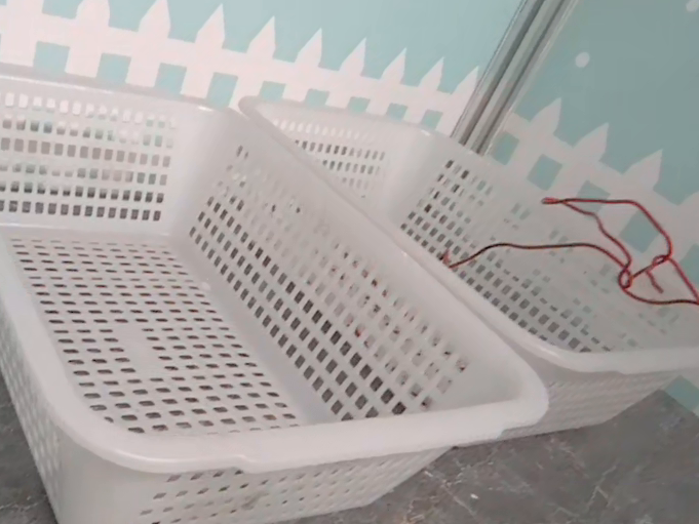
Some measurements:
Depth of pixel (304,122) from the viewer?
26.3in
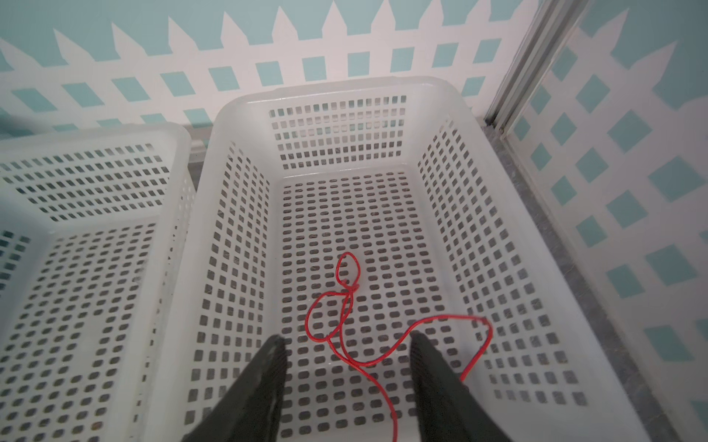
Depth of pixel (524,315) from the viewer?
7.3in
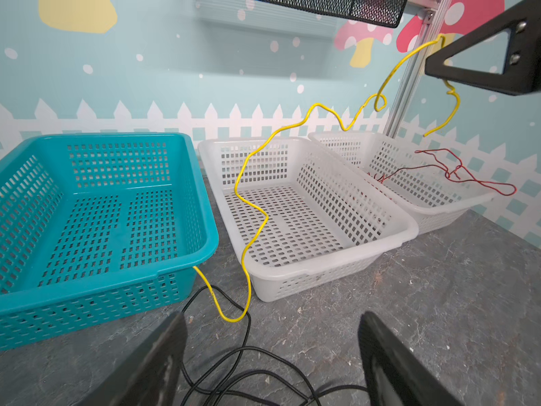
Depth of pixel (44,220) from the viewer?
14.0in
